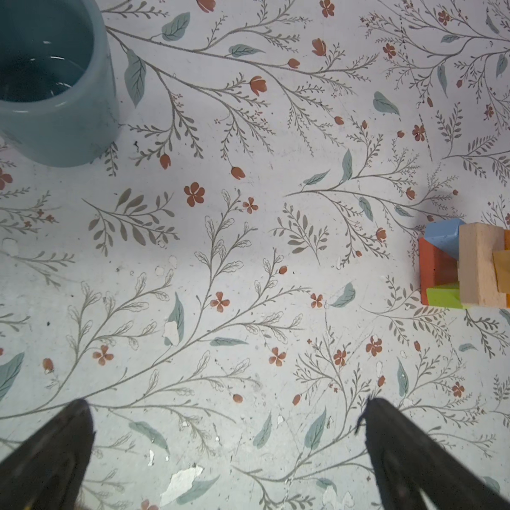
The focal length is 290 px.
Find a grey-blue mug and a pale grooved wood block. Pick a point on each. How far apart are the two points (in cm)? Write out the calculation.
Grey-blue mug: pixel (19, 55), depth ~ 17.6 cm
Pale grooved wood block: pixel (481, 238), depth ~ 21.7 cm
Offset across the image ~ 33.6 cm
Depth offset = 21.7 - 17.6 = 4.1 cm
Total distance = sqrt(offset across the image**2 + depth offset**2) = sqrt(33.6**2 + 4.1**2) = 33.8 cm
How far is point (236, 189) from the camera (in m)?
0.23
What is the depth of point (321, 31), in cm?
26.4
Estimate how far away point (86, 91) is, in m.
0.14
